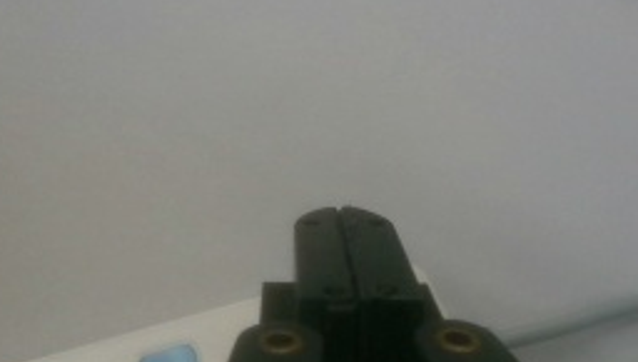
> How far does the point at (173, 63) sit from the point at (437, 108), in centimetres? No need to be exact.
The distance is about 14 cm.
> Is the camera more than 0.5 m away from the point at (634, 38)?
No.
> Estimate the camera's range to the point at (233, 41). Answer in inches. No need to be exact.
Estimated at 12 in.
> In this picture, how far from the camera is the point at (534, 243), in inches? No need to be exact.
Close to 9 in.
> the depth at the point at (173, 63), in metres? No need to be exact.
Approximately 0.29 m.
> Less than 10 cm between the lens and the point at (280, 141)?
No.
